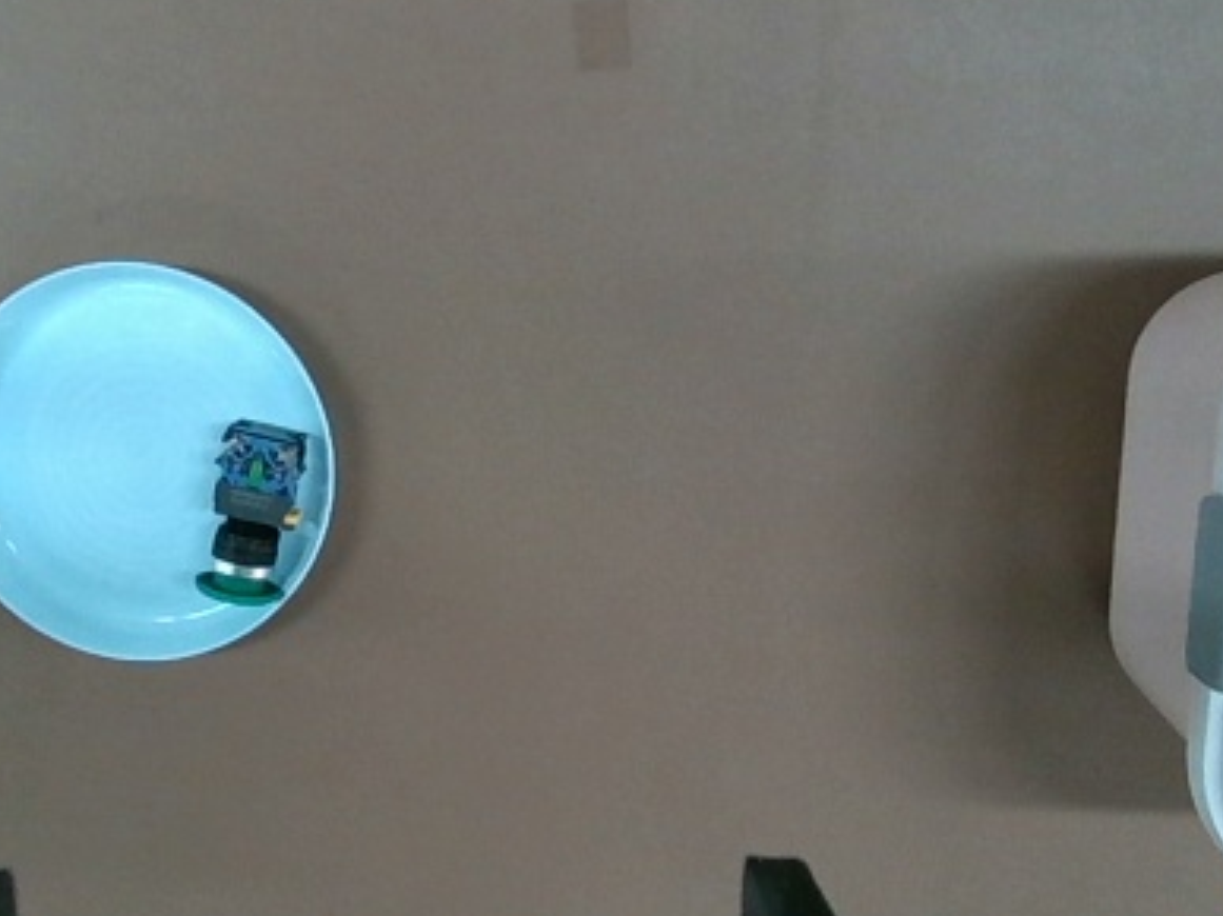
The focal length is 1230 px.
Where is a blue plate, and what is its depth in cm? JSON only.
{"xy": [86, 409], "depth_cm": 56.4}
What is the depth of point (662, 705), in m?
0.570
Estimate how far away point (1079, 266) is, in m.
0.521
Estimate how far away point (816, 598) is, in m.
0.556
